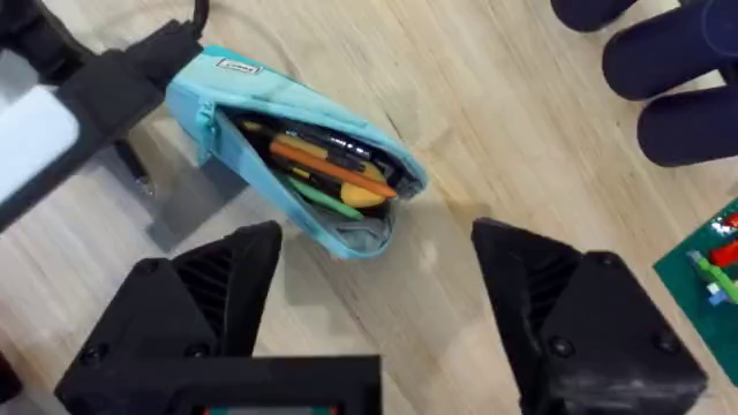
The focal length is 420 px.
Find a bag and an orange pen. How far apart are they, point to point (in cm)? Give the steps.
Bag: pixel (226, 88), depth: about 30.4 cm
Orange pen: pixel (280, 149), depth: about 35.3 cm
Difference in the image plane: about 4.7 cm
Depth difference = 35.3 - 30.4 = 4.9 cm
Distance = sqrt(difference in the image plane^2 + depth difference^2) = sqrt(4.7^2 + 4.9^2) = 6.8 cm
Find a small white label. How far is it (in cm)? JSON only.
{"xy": [226, 63], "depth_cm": 34.6}
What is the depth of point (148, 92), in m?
0.169
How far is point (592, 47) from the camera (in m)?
0.421
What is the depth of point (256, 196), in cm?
39.4
